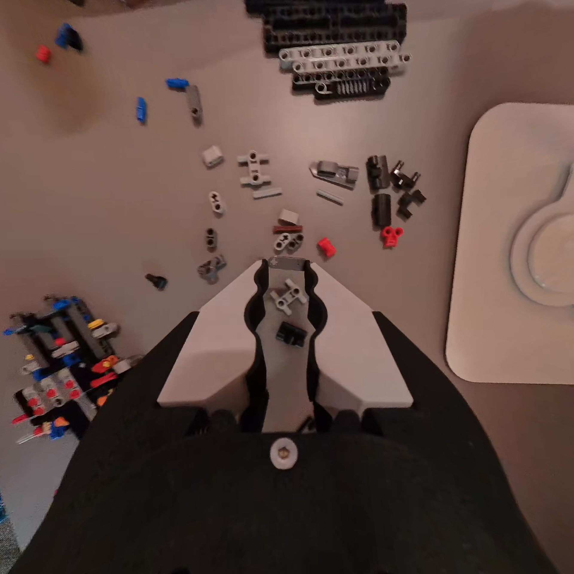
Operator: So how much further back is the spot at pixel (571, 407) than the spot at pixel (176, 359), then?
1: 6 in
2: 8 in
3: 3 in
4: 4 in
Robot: 1
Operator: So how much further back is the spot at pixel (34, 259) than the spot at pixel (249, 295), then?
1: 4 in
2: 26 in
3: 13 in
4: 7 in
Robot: 1
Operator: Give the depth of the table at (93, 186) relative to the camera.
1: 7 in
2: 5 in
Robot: 1
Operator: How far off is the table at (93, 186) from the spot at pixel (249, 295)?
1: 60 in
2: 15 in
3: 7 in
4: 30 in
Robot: 3
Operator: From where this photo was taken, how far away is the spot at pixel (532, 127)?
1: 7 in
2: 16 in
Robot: 1
